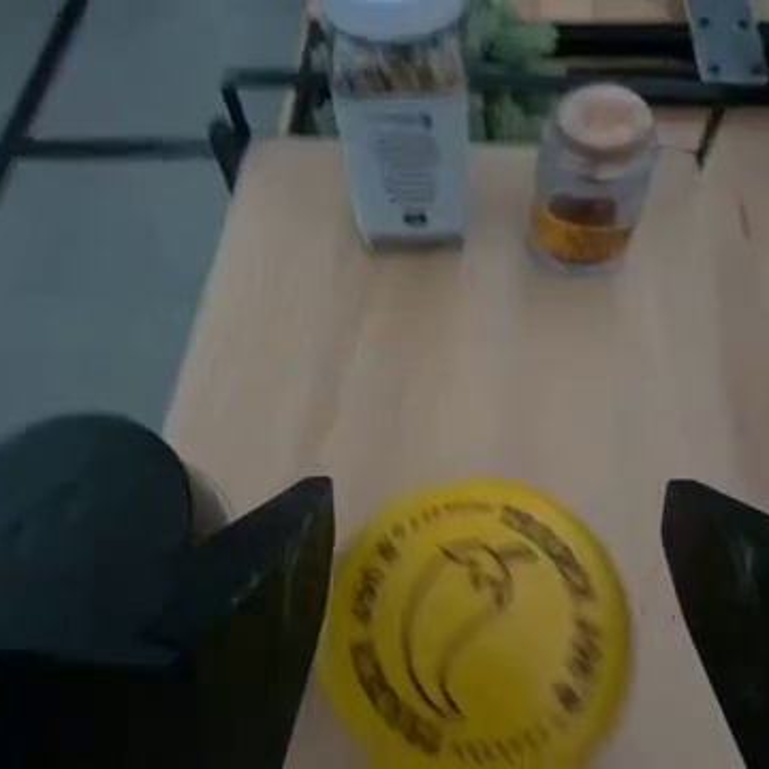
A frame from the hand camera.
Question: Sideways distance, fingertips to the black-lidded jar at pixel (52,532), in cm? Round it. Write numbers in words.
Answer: left by seven centimetres

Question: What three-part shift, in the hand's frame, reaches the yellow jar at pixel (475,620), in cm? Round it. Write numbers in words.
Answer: left by one centimetre; down by one centimetre; back by two centimetres

